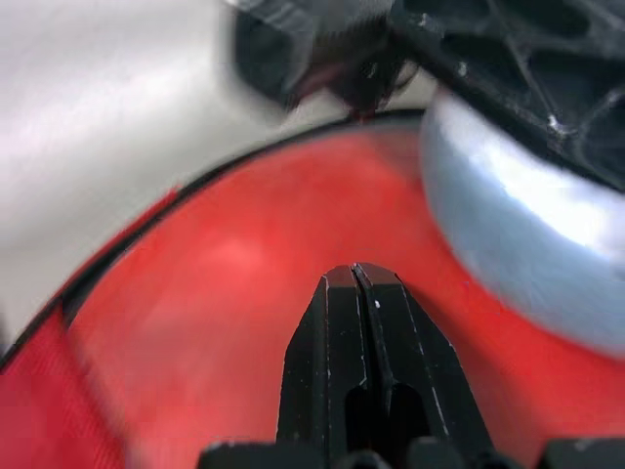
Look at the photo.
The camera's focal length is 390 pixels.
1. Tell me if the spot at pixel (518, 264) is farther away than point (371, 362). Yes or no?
yes
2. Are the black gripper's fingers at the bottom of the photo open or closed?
The gripper appears to be closed, with its fingers together.
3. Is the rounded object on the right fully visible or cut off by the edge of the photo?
It is cut off by the right edge of the photo.
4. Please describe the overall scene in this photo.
A black gripper points towards a large red surface with a dark, curved edge, beyond which lies a pale background. A smooth, rounded, silvery object is partly visible on the right, with black structures above it. Much of the view is blurred.
